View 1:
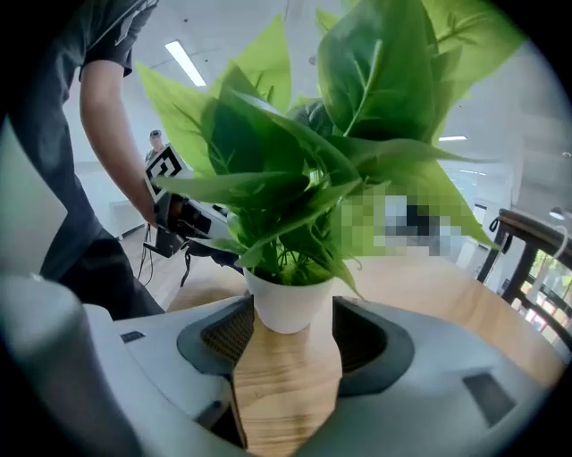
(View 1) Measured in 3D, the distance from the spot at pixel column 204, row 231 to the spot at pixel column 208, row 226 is 0.9 centimeters.
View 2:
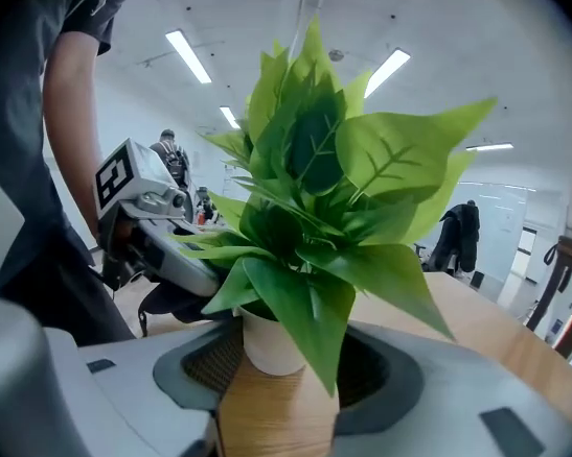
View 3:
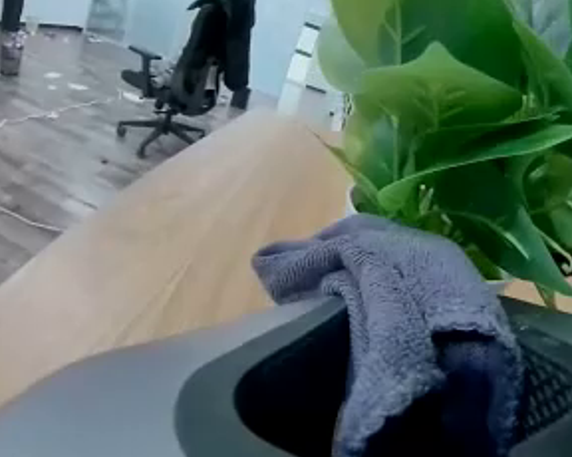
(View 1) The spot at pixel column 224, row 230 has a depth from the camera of 17.1 centimeters.
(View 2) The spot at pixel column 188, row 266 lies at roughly 12.7 centimeters from the camera.
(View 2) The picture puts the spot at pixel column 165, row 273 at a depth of 12.2 centimeters.
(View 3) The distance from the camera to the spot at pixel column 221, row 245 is 27.9 centimeters.
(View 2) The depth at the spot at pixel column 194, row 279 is 12.8 centimeters.
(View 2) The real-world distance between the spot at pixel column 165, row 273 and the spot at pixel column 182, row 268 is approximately 1.9 centimeters.
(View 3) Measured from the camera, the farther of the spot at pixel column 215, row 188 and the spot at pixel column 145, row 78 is the spot at pixel column 145, row 78.
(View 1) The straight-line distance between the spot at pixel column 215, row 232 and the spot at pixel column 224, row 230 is 1.5 centimeters.
